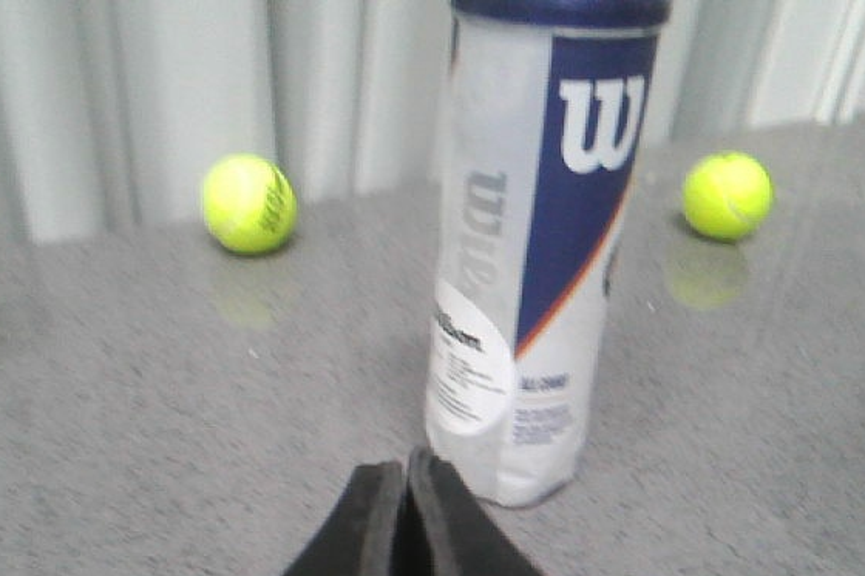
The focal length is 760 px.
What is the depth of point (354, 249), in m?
0.572
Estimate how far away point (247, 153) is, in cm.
59.2
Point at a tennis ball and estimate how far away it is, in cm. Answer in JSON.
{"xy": [249, 199], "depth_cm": 51.3}
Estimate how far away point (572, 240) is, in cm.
27.0
